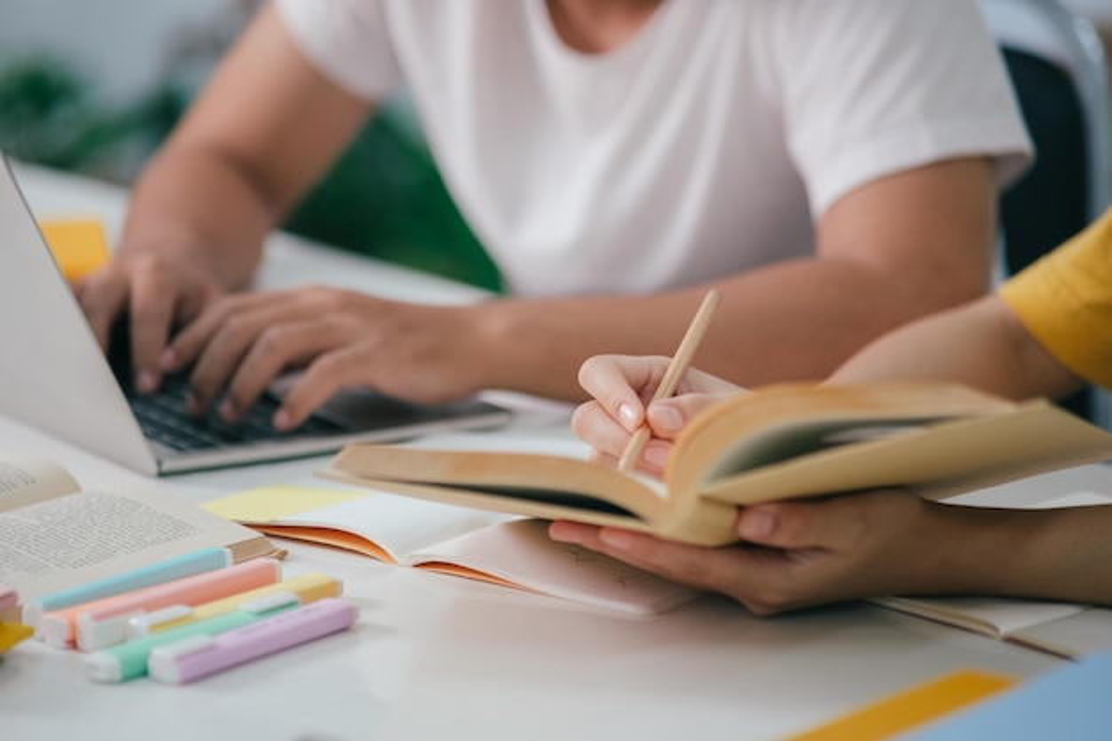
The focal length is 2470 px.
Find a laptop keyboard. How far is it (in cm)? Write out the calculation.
Pixel: (212, 427)
Opposite edges: (132, 409), (341, 430)
Span in pixels = sqrt((341 - 132)^2 + (430 - 409)^2) = 210 px
True span ≈ 13.4 cm
Depth = focal length * true span / span in pixels = 2470 * 13.4 / 210 = 157.6 cm
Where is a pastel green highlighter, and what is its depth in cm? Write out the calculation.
Pixel: (142, 647)
Opposite edges: (86, 672), (297, 596)
Span in pixels = sqrt((297 - 86)^2 + (672 - 596)^2) = 224 px
True span ≈ 10.2 cm
Depth = focal length * true span / span in pixels = 2470 * 10.2 / 224 = 112.5 cm
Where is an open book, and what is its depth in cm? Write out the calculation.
Pixel: (452, 542)
Opposite edges: (206, 503), (693, 596)
Span in pixels = sqrt((693 - 206)^2 + (596 - 503)^2) = 496 px
True span ≈ 25.5 cm
Depth = focal length * true span / span in pixels = 2470 * 25.5 / 496 = 127.0 cm
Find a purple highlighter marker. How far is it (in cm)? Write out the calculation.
Pixel: (249, 642)
Opposite edges: (148, 672), (357, 610)
Span in pixels = sqrt((357 - 148)^2 + (672 - 610)^2) = 218 px
True span ≈ 10.1 cm
Depth = focal length * true span / span in pixels = 2470 * 10.1 / 218 = 114.4 cm
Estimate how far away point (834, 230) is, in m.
1.734
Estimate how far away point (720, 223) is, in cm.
192.1
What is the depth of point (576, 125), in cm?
195.7
